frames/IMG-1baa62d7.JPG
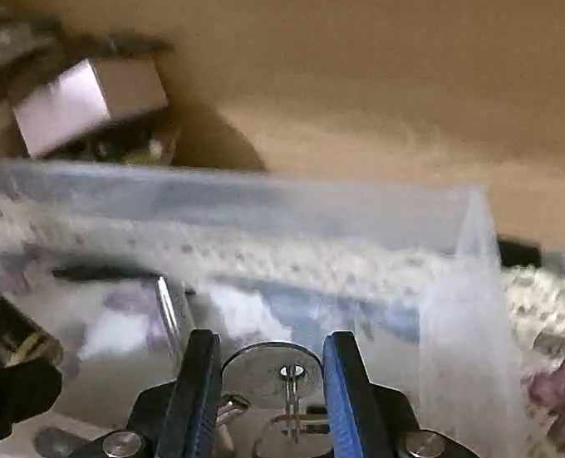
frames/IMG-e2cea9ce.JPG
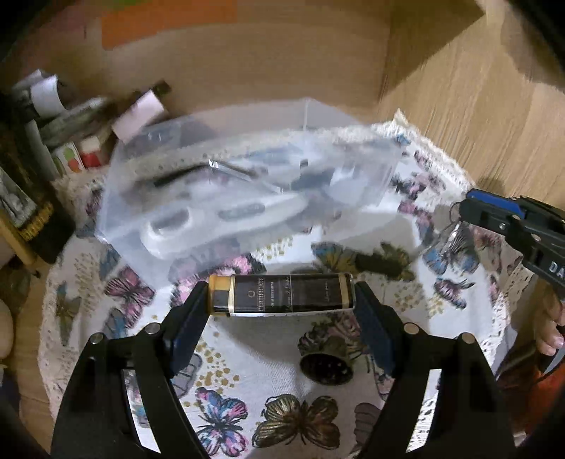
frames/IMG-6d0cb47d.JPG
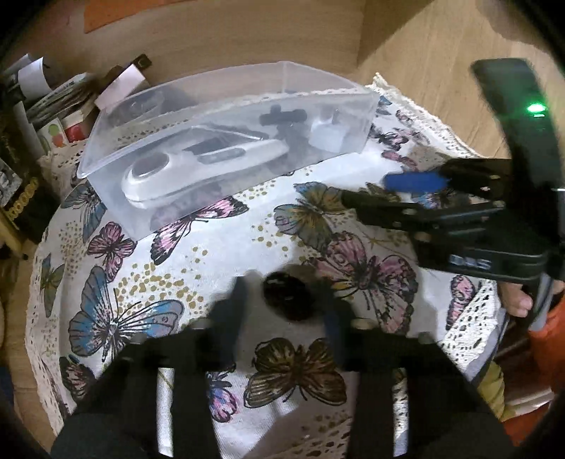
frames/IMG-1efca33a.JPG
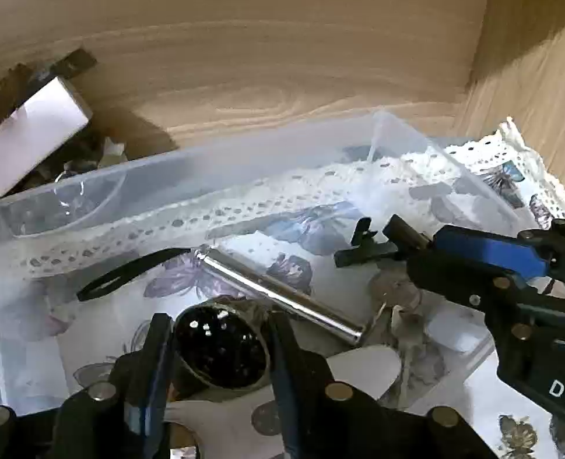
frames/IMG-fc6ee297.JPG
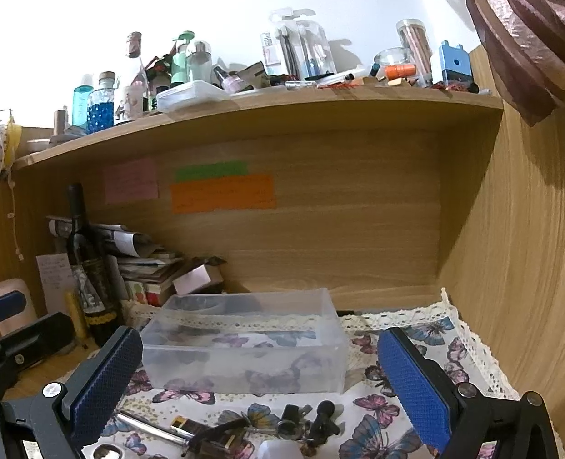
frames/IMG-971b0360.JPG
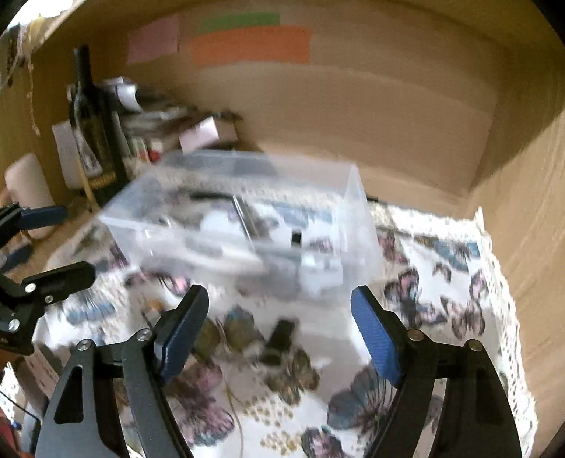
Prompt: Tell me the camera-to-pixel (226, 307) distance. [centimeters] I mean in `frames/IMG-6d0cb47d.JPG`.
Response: Approx. 9.1 centimetres

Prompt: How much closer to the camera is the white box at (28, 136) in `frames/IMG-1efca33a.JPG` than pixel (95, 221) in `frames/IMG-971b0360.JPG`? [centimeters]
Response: 11.8 centimetres

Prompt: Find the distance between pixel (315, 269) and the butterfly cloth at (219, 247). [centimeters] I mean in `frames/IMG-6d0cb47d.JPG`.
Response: Approx. 6.4 centimetres

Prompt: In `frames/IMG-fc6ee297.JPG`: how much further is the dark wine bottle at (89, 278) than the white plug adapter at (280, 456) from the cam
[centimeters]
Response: Approx. 19.0 centimetres

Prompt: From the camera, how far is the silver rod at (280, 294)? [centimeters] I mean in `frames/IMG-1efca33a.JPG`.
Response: Approx. 19.3 centimetres

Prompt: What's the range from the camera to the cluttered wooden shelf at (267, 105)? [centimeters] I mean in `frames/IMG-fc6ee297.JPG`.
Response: Approx. 27.0 centimetres

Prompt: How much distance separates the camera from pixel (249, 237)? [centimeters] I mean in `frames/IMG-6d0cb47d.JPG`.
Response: Approx. 14.5 centimetres

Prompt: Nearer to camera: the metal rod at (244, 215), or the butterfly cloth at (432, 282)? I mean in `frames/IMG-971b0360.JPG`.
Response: The butterfly cloth

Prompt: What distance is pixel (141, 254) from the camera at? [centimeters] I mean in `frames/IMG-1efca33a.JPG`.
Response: Approx. 20.5 centimetres

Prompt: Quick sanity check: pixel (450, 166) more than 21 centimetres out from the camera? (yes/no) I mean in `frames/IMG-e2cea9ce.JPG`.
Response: Yes

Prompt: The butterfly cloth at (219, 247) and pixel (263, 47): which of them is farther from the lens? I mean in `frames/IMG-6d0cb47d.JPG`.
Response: Pixel (263, 47)

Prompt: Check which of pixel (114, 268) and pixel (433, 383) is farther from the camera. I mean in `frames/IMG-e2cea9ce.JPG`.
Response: Pixel (114, 268)

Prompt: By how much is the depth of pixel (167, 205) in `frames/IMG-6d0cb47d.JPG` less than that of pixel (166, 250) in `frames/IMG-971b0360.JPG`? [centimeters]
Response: 4.6 centimetres

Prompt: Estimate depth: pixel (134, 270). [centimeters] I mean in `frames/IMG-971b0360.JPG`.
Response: Approx. 21.1 centimetres

